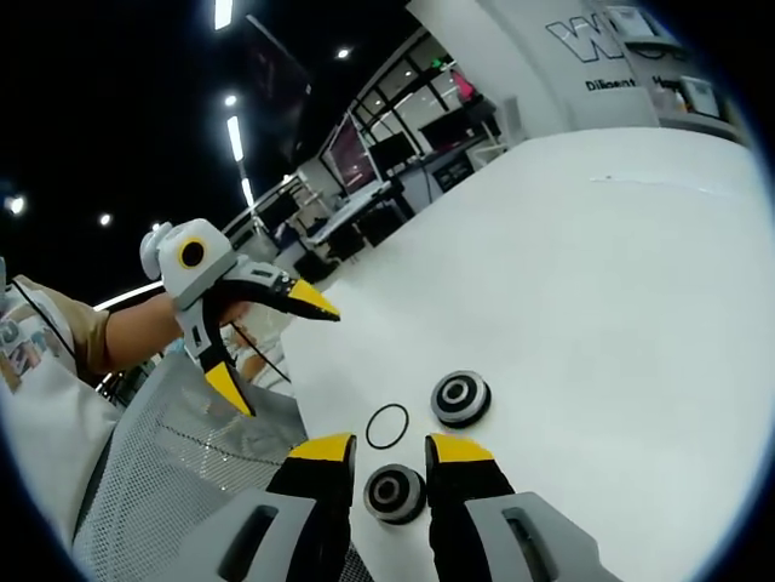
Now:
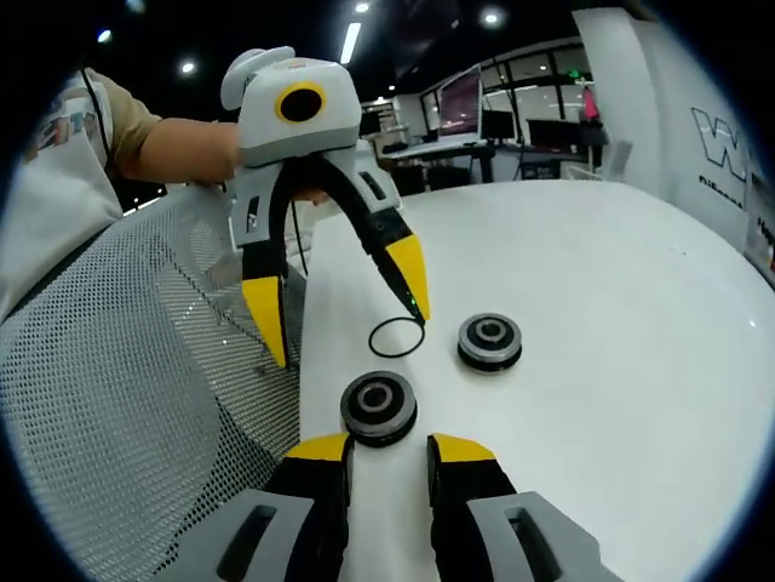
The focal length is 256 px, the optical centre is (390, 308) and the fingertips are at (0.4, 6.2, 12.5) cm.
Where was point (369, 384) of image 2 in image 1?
[379, 481]
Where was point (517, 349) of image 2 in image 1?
[486, 393]
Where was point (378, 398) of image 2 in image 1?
[389, 490]
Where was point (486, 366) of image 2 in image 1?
[465, 423]
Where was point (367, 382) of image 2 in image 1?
[377, 480]
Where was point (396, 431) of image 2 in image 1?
[411, 510]
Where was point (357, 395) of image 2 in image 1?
[373, 493]
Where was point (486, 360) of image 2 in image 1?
[462, 420]
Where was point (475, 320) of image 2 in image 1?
[439, 389]
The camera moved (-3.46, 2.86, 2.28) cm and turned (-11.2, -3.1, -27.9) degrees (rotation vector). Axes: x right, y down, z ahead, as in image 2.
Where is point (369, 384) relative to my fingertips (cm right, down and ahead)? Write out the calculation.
Same point in image 1: (379, 481)
Lens distortion: too large to triangulate
Estimated depth ≈ 14.0 cm
Right of the camera ≈ -1.2 cm
Down from the camera ≈ 4.3 cm
Offset = (right, down, depth) − fingertips = (-1.2, 4.3, 14.0) − (0.4, 6.2, 12.5) = (-1.6, -1.9, 1.5) cm
Between the fingers? no
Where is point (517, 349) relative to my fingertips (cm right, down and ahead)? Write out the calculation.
Same point in image 1: (486, 393)
Lens distortion: too large to triangulate
Estimated depth ≈ 14.5 cm
Right of the camera ≈ 7.9 cm
Down from the camera ≈ 2.6 cm
Offset = (right, down, depth) − fingertips = (7.9, 2.6, 14.5) − (0.4, 6.2, 12.5) = (7.5, -3.6, 2.0) cm
Between the fingers? no
